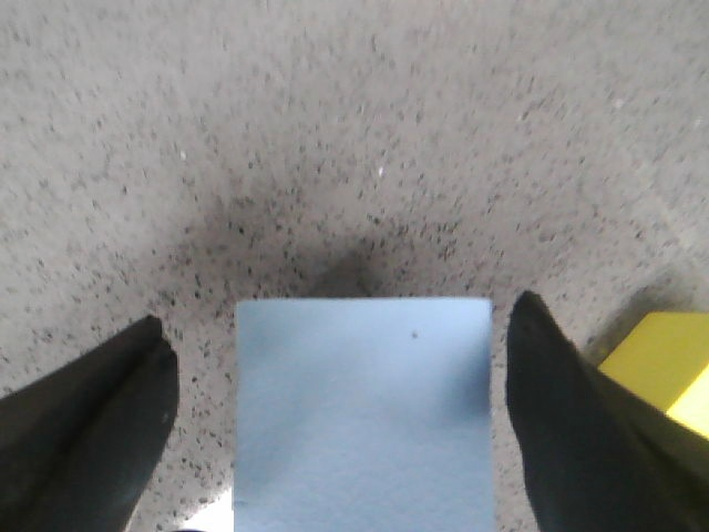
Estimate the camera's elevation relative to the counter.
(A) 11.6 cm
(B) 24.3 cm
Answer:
(B)
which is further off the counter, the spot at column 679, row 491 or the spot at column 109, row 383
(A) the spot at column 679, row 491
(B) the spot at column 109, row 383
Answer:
(A)
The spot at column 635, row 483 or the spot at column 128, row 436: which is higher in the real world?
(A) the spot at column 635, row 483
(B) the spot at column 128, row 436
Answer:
(A)
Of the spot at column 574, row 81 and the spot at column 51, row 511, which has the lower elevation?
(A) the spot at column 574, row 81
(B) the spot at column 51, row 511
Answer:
(A)
